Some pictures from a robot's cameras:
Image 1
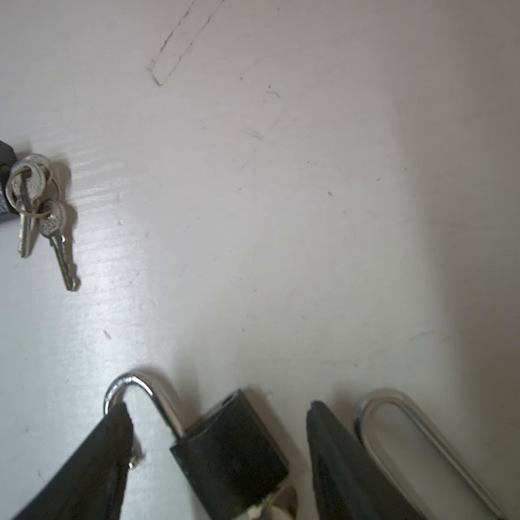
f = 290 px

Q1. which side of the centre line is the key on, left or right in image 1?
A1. Left

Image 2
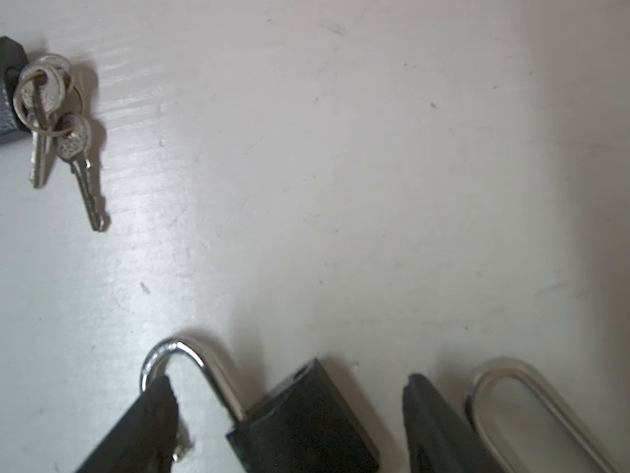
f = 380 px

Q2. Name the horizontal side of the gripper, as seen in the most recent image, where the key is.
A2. Left

